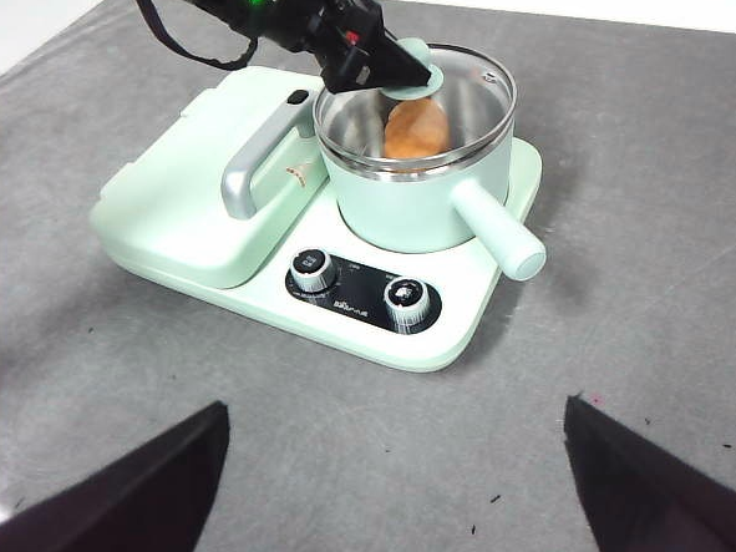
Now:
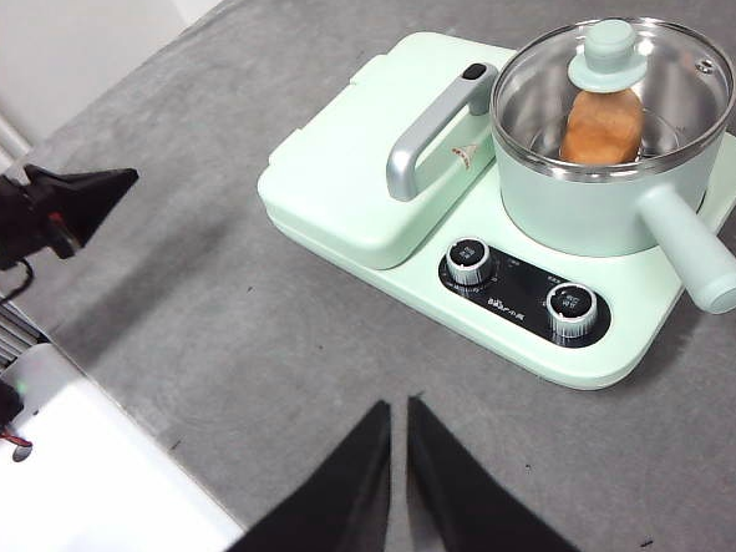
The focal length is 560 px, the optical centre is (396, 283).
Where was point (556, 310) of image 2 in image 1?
[394, 303]
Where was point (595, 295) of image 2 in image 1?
[426, 285]
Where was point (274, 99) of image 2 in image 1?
[104, 139]
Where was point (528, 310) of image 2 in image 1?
[371, 307]
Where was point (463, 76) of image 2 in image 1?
[288, 101]
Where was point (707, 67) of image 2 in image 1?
[491, 78]
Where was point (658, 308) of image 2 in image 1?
[479, 289]
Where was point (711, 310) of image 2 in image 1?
[517, 278]
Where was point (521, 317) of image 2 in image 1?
[365, 314]
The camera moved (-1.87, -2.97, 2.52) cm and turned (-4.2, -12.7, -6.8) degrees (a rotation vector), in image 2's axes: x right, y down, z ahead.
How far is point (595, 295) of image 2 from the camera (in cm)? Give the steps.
In image 1: (426, 285)
Lens distortion: small
Without the rotation = (426, 285) rotated by (4.2, 12.7, 6.8) degrees = (556, 254)
Parallax in y = 254 - 295 = -41 px
Pixels from centre = 254 - 283 = -29 px
Depth = (focal length × move down - pixels from centre × move ahead) / parallax = (560 × (-2.97) - (-29) × 2.52) / (-41) = (-1663.2 - (-73.08)) / (-41) = -1590.12 / (-41) = 38.8 cm
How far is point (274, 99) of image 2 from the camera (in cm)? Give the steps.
In image 1: (104, 139)
Lens distortion: small
Without the rotation = (104, 139) rotated by (4.2, 12.7, 6.8) degrees = (262, 83)
Parallax in y = 83 - 99 = -16 px
Pixels from centre = 83 - 283 = -200 px
Depth = (focal length × move down - pixels from centre × move ahead) / parallax = (560 × (-2.97) - (-200) × 2.52) / (-16) = (-1663.2 - (-504)) / (-16) = -1159.2 / (-16) = 72.5 cm
